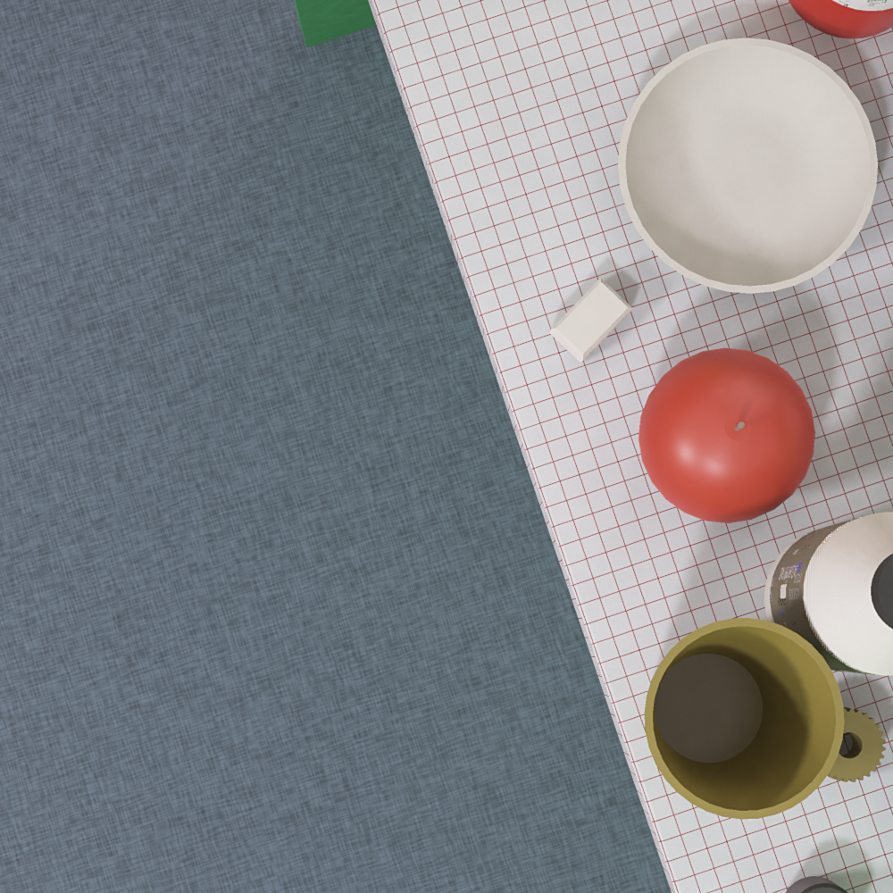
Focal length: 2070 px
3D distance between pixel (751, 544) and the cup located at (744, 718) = 71 mm
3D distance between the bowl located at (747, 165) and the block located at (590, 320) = 95 mm
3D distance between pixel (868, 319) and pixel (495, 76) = 187 mm
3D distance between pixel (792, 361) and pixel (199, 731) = 964 mm
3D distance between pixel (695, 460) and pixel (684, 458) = 4 mm
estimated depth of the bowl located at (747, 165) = 865 mm
